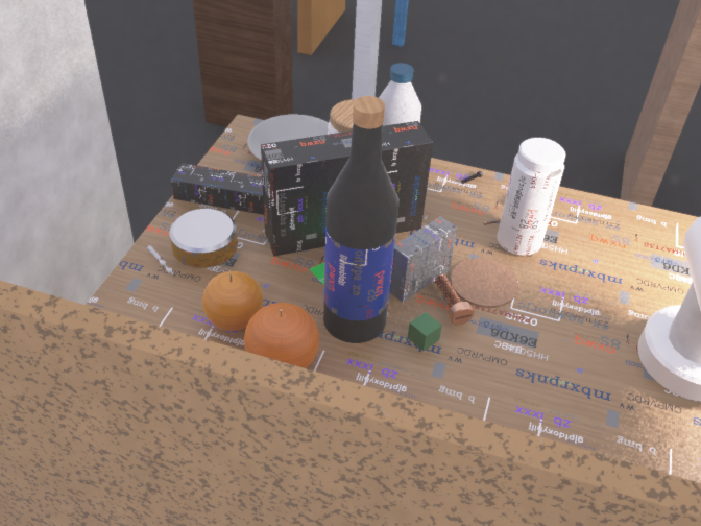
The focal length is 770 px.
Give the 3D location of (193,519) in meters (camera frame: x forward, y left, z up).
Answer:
(0.579, 0.118, -0.192)

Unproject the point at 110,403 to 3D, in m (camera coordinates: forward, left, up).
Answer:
(0.503, 0.157, -0.091)

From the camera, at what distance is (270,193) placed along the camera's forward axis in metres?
0.940

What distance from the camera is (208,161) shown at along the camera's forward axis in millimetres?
1152

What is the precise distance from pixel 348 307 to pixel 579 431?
0.283m

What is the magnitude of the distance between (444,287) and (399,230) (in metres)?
0.132

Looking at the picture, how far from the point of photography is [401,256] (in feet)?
2.997

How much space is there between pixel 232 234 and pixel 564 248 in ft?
1.457

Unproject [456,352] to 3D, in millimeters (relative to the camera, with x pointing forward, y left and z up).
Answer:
(905, -124, -104)

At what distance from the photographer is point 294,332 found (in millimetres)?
823

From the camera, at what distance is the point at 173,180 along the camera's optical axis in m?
1.060

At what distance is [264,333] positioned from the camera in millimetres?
821

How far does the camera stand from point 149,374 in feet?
1.521

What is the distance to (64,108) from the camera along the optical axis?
48.31 inches

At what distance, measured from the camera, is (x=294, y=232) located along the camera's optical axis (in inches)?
38.99

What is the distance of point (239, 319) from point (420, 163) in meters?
0.305
